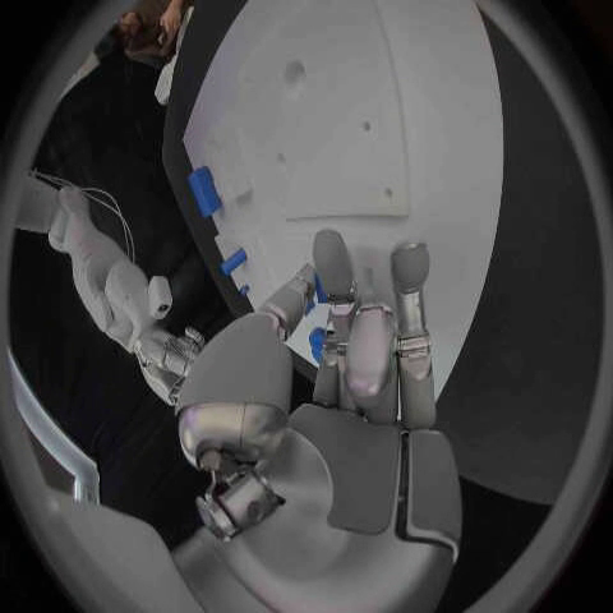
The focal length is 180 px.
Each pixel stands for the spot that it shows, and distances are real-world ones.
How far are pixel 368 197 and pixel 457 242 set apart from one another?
60 mm

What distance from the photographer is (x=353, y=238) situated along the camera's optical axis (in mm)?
120

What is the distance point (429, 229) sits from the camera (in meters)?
0.087

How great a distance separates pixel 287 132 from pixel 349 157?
0.049 m

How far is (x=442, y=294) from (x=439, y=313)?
1.4cm

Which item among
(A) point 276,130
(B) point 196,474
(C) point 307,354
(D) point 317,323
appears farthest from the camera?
(B) point 196,474

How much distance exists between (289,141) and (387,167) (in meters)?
0.070

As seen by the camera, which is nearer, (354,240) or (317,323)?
(354,240)

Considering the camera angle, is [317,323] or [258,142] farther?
[317,323]

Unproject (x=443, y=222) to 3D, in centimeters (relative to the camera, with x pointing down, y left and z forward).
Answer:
(-4.0, -7.9, 8.0)

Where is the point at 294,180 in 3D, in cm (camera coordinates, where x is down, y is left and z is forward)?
(-7.6, 1.1, 11.7)

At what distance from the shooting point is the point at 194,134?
157mm

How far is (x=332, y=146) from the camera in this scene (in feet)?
0.292

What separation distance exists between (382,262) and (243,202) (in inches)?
5.94

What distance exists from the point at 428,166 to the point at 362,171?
1.53 inches

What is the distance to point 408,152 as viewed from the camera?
7.2cm

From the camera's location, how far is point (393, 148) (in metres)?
0.071

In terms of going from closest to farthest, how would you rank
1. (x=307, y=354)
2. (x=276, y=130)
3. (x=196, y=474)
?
(x=276, y=130) → (x=307, y=354) → (x=196, y=474)

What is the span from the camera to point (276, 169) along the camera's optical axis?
0.121 m

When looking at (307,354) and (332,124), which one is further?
(307,354)

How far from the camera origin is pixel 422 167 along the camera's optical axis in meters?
0.073

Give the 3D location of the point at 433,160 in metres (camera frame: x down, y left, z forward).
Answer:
(-0.064, -0.067, 0.067)

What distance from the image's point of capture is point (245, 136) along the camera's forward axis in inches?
4.69
